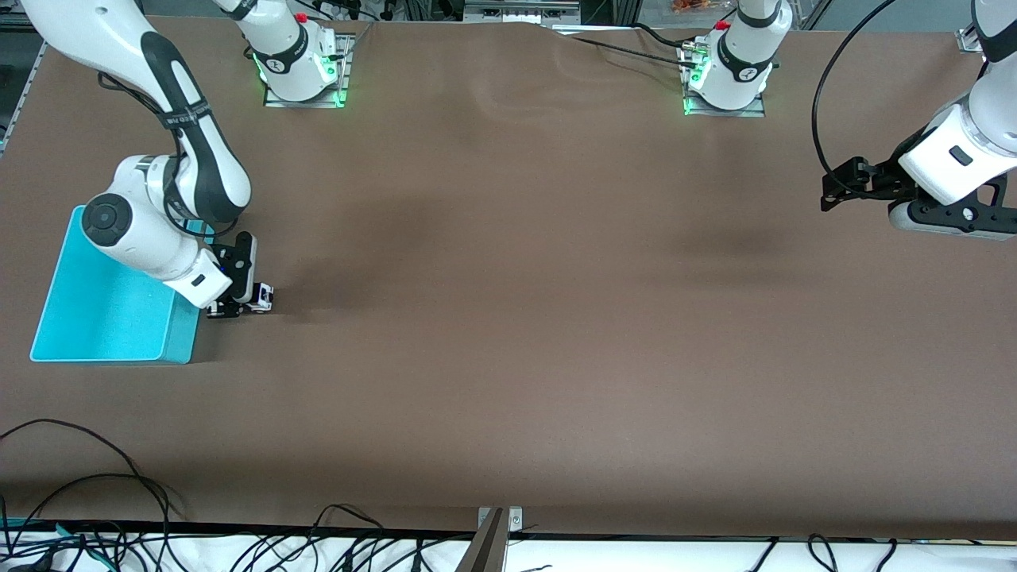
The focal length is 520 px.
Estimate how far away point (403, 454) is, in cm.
99.6
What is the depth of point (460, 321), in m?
1.08
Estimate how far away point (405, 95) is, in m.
1.26
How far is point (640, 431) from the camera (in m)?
1.01
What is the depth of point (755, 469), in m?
0.99
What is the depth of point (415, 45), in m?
1.30
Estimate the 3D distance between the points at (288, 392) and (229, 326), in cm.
19.5
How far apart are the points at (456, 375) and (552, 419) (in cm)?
21.0
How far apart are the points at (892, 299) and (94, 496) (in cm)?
164.0
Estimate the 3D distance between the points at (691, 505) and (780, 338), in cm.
38.6
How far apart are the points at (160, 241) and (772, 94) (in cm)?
131.5
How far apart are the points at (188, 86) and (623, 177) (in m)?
0.85
